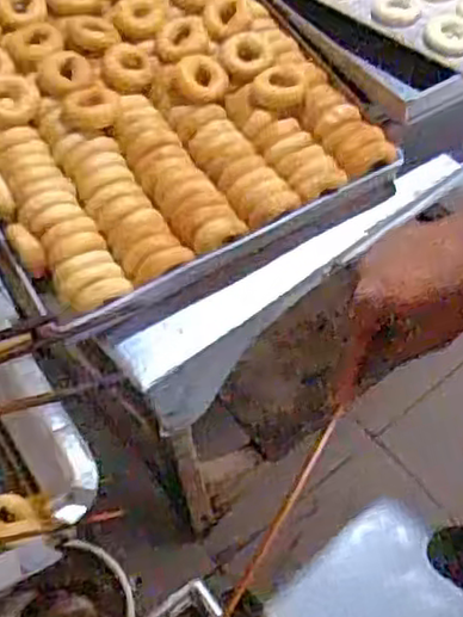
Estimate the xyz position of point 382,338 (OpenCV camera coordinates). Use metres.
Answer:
(0.276, 0.054, 1.459)

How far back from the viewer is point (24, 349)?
83.8cm

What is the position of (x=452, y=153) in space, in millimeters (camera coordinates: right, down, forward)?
(295, -207, 1058)

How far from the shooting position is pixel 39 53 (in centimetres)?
107.4

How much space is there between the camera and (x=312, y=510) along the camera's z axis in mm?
1517

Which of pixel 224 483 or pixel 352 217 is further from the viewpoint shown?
pixel 224 483

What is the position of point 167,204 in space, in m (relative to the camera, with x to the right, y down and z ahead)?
(-0.074, -0.124, 0.970)

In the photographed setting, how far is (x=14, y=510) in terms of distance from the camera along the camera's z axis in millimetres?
806

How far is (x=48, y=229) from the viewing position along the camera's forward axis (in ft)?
3.133

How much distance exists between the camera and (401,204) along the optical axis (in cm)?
104.6

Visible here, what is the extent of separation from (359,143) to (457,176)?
0.170m

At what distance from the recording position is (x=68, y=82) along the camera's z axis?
105.1 cm

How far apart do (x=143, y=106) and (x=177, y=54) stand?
9.3 cm

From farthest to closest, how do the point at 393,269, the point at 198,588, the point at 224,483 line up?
1. the point at 224,483
2. the point at 393,269
3. the point at 198,588

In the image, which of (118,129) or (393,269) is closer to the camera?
(118,129)

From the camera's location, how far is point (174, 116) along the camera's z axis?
103.8cm

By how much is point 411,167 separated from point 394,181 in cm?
3.4

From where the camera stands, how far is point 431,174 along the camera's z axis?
1.059 m

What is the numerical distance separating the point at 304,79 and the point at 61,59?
12.38 inches

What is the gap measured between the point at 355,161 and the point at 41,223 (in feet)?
1.258

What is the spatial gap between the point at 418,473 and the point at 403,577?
19.3 centimetres

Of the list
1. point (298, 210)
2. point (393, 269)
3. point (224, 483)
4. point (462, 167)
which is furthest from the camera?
point (224, 483)

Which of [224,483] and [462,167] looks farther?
[224,483]
